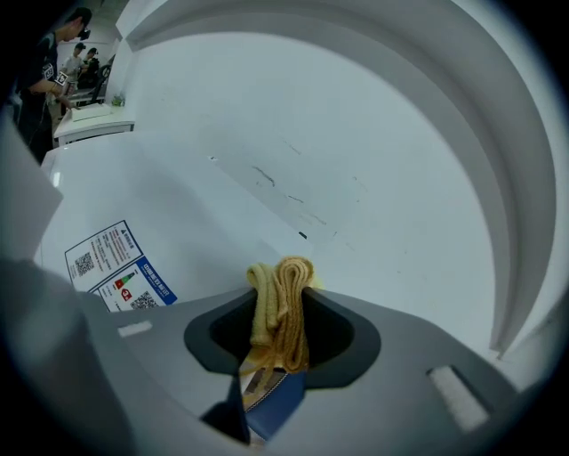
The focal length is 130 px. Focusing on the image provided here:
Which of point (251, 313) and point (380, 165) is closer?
point (251, 313)

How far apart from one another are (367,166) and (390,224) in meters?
0.146

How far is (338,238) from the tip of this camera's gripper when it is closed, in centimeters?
26.6

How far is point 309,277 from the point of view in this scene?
0.328 ft

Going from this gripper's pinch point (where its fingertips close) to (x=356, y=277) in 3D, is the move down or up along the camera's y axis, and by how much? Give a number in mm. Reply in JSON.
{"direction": "down", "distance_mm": 102}

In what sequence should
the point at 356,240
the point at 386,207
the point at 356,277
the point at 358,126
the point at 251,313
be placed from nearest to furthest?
the point at 251,313
the point at 358,126
the point at 386,207
the point at 356,240
the point at 356,277

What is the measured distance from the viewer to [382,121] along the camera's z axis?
196mm

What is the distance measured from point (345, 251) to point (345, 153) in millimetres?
239

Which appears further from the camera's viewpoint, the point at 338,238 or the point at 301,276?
the point at 338,238

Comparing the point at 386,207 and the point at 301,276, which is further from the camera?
the point at 386,207

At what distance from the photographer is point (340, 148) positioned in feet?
0.822

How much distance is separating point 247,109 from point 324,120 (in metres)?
0.203

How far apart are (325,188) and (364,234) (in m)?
0.147

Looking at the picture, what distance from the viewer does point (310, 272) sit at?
0.335 feet

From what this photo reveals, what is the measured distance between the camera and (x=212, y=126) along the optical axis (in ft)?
1.079

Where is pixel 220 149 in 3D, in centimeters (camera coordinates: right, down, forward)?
(-19.1, -22.6, 35.1)

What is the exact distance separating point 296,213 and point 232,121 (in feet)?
1.026

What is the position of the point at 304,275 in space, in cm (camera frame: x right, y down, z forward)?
(1.6, 4.0, 10.0)

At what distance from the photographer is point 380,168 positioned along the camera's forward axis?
23.5cm

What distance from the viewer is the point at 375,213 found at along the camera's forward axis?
0.272 metres

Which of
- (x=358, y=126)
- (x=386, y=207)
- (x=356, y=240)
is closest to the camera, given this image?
(x=358, y=126)

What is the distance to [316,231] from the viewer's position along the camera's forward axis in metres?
0.342

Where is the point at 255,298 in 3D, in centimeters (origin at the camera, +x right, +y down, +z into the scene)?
(-2.1, 5.5, 9.1)

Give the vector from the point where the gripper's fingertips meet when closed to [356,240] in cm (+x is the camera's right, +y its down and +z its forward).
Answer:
(18.8, -1.4, 20.5)

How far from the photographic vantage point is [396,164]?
0.716 ft

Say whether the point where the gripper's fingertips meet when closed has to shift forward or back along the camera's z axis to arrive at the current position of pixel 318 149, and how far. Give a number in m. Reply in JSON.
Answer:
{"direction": "forward", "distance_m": 0.161}

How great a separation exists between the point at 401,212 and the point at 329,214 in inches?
6.72
